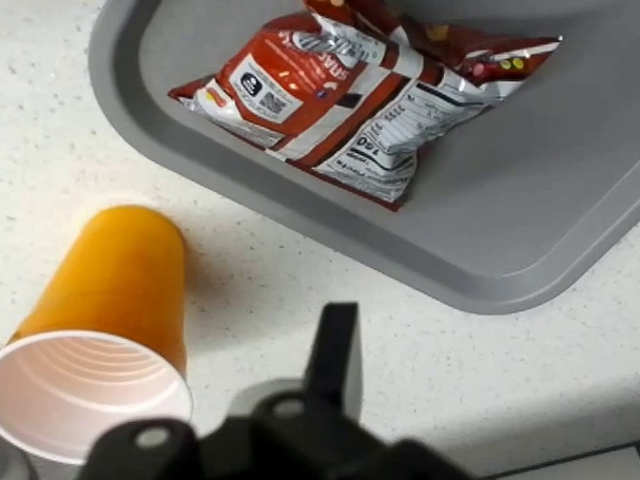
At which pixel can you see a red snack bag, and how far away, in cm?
(353, 82), 33.4 cm

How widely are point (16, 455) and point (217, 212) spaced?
26.1 cm

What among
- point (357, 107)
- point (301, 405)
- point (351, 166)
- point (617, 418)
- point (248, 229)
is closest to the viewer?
point (301, 405)

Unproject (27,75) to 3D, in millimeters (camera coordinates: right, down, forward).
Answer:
(-143, -82, 409)

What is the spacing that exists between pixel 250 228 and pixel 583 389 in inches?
11.08

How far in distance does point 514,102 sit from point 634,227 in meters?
0.118

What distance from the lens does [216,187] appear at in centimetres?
43.3

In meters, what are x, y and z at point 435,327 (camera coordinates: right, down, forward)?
(0.079, 0.059, 0.517)

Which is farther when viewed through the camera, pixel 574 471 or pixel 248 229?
pixel 574 471

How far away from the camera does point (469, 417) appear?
1.887 feet

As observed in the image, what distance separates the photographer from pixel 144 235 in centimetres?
43.2

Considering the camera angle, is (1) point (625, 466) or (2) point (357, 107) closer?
(2) point (357, 107)

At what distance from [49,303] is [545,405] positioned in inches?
14.35

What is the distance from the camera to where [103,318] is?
0.356 metres

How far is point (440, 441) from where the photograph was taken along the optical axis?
59.3 cm

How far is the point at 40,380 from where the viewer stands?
15.65 inches

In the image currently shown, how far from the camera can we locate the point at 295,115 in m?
0.357

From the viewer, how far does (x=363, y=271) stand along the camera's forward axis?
1.596ft
